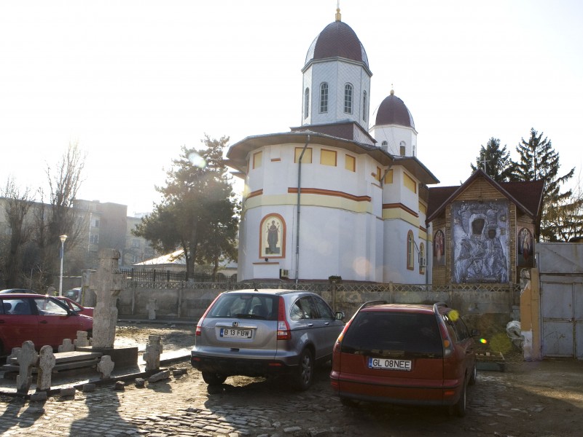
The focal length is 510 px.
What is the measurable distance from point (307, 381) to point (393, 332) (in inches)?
95.7

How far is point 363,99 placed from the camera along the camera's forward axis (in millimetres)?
33926

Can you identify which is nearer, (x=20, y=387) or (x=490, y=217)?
(x=20, y=387)

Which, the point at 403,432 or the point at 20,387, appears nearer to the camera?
the point at 403,432

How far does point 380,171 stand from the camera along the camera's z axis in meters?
32.3

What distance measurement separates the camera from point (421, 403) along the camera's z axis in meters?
6.22

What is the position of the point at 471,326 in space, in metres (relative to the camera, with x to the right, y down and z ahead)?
(6.31, 3.79, 17.84)

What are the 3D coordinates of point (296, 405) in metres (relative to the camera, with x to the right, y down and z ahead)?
(0.07, 2.74, 7.54)

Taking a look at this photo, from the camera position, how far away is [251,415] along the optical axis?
22.6 ft

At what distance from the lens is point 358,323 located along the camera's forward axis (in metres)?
7.00

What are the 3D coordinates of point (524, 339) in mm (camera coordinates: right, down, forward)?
(6028, 3122, 13162)

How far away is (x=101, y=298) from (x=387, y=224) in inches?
970

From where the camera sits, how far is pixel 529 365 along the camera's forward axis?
40.3 feet

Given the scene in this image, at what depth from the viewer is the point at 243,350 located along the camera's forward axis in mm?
8091

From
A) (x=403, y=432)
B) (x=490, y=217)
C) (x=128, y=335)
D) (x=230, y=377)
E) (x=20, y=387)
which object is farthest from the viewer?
(x=490, y=217)

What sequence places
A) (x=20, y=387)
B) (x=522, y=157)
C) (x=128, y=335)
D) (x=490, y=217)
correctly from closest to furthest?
(x=20, y=387) → (x=128, y=335) → (x=490, y=217) → (x=522, y=157)

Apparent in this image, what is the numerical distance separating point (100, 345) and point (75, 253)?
5476 centimetres

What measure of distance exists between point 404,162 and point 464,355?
27275 millimetres

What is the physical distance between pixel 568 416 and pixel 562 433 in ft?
3.23

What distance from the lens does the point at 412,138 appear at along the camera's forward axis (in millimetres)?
47430

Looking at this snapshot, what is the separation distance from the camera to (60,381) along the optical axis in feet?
30.0

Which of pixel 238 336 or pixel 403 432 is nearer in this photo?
pixel 403 432

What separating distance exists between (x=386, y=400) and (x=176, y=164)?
3196 centimetres
